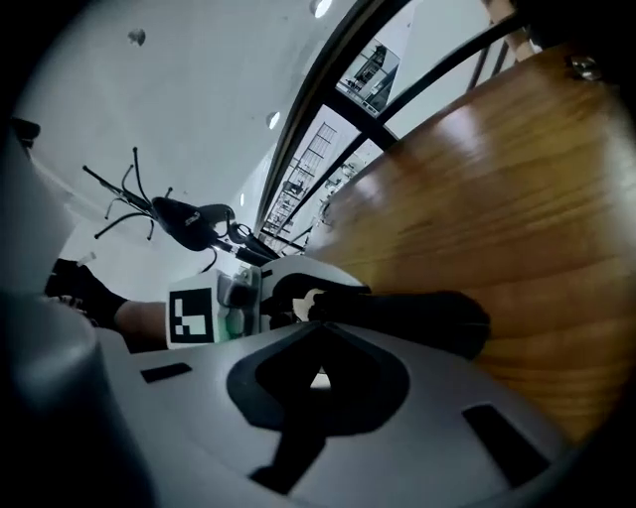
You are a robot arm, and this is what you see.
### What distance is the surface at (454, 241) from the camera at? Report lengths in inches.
5.4 inches

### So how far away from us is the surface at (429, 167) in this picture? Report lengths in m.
0.204 metres

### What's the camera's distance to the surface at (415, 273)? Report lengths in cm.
16.8 centimetres

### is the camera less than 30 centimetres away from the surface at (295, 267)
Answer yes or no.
Yes

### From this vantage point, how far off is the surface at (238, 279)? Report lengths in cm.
14.2 centimetres

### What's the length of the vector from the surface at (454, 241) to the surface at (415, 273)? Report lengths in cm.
6.0 centimetres

